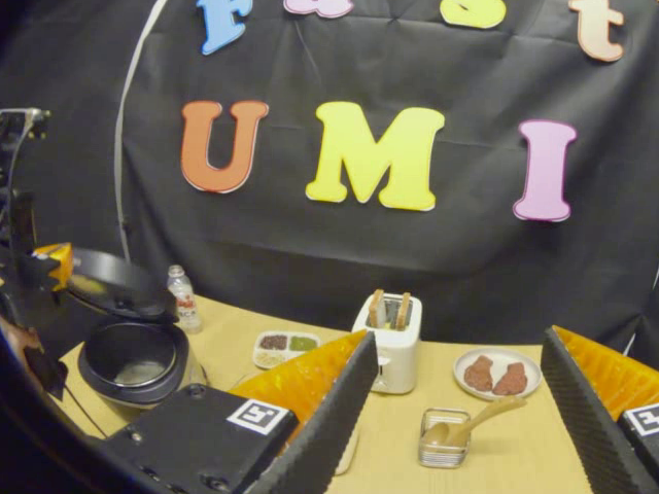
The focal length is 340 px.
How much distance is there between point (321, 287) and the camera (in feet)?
3.230

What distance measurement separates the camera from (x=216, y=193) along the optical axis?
0.992m

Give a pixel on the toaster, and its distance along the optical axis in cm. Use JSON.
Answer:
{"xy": [394, 341], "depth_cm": 58.3}

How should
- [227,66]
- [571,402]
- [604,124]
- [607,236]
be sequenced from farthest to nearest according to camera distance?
[227,66], [607,236], [604,124], [571,402]

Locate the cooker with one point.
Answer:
(133, 360)

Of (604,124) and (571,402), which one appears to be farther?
(604,124)

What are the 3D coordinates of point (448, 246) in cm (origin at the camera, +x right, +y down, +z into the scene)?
(31.6, 0.1, 84.9)

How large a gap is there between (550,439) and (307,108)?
3.501 feet

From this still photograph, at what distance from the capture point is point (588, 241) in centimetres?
71.4

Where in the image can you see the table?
(516,467)

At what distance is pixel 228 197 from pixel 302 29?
0.614 m

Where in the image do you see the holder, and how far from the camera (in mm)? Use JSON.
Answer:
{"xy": [444, 437], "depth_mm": 396}

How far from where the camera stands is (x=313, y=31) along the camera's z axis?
81.6 centimetres

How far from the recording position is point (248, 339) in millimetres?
833

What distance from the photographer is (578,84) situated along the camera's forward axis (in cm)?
62.6

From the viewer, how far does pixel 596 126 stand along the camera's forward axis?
0.618 metres

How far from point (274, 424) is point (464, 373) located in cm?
69.2

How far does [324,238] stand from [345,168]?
228 millimetres

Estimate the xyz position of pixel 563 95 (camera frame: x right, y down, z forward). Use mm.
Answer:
(614, -480, 652)

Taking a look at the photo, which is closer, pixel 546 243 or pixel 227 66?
pixel 546 243

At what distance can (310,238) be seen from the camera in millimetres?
960

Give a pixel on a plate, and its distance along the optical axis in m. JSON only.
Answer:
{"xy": [497, 374], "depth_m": 0.624}
